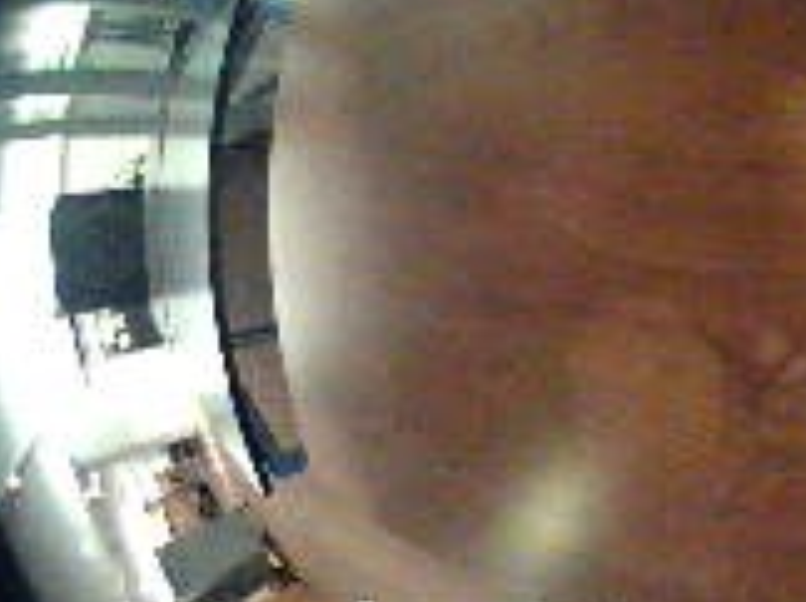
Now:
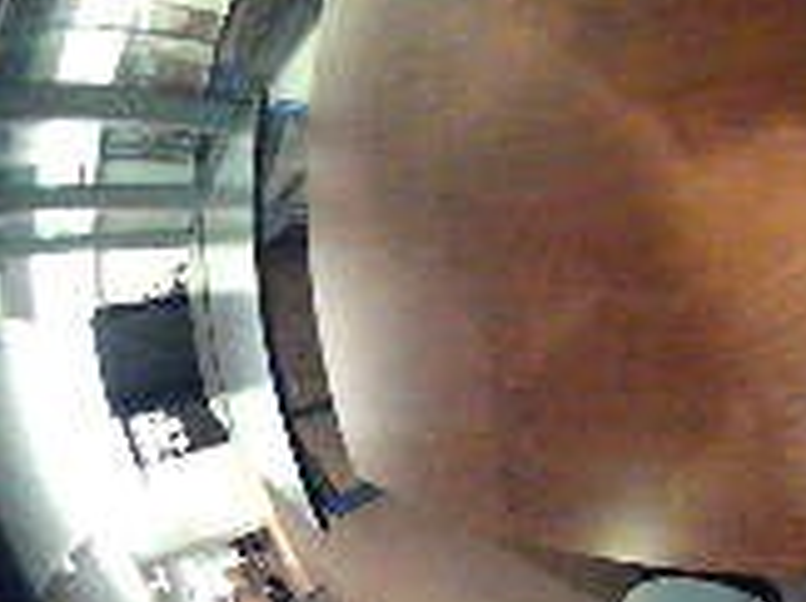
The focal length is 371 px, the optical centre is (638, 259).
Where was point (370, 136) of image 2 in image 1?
[365, 66]
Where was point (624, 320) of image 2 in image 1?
[744, 443]
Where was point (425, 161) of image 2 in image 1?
[449, 129]
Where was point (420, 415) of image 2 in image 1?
[407, 458]
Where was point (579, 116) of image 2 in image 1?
[744, 143]
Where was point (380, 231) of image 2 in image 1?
[364, 211]
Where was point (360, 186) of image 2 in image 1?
[341, 136]
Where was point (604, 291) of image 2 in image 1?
[727, 403]
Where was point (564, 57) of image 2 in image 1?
[731, 36]
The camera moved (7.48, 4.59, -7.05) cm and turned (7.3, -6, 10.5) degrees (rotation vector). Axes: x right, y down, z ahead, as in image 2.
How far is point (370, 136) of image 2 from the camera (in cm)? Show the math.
In image 1: (365, 66)
Lens distortion: too large to triangulate
Estimated depth ≈ 26.9 cm
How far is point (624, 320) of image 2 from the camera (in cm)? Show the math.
In image 1: (744, 443)
Lens distortion: too large to triangulate
Estimated depth ≈ 18.7 cm
